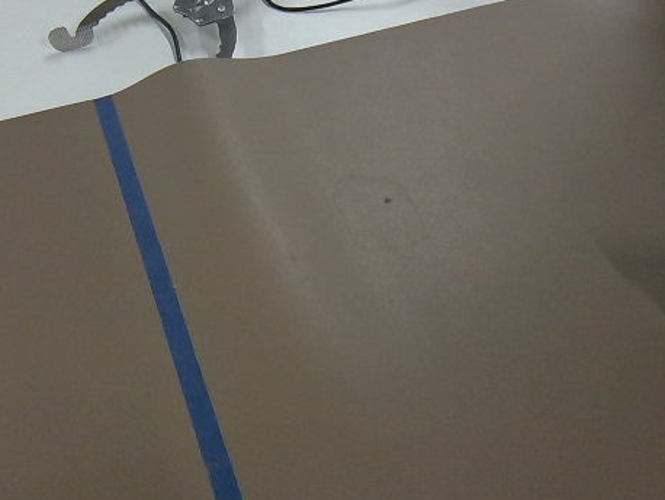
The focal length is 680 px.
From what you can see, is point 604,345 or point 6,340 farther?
point 604,345

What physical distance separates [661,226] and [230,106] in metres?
0.23

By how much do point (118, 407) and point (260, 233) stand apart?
0.345 feet

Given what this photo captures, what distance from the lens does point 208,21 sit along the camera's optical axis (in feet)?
1.72

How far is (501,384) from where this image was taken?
30.0cm

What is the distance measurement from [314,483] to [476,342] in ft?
0.32

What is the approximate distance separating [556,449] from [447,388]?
49 mm

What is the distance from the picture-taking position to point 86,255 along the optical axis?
31.5 cm

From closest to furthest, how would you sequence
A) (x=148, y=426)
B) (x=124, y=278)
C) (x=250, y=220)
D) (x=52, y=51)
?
(x=148, y=426), (x=124, y=278), (x=250, y=220), (x=52, y=51)

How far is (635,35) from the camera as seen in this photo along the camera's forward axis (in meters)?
0.43

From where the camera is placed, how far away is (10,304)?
29.8 cm

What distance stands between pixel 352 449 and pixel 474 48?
0.830 feet

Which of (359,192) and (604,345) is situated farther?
(359,192)

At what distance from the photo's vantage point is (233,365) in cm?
29.3

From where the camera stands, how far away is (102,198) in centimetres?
33.2

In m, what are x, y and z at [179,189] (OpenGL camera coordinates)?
(-0.078, 0.031, -0.338)

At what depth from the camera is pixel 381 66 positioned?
15.60 inches

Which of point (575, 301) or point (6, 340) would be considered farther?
point (575, 301)

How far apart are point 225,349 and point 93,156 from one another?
130 mm

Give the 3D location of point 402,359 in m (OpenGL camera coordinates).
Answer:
(0.031, -0.048, -0.302)

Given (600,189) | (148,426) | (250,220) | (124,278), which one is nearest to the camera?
(148,426)

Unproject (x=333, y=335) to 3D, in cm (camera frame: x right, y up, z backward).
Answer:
(0.0, -3.8, -30.5)

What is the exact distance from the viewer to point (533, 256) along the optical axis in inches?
13.22
